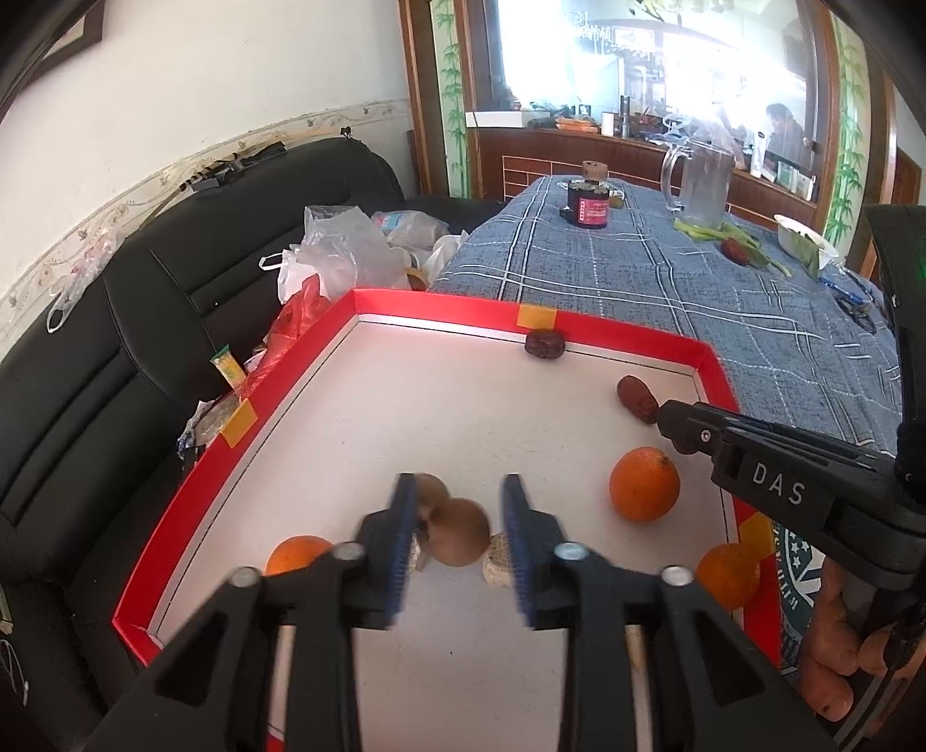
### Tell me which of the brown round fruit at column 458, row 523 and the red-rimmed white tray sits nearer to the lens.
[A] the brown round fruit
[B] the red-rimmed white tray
A

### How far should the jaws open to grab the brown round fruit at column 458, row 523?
0.022 m

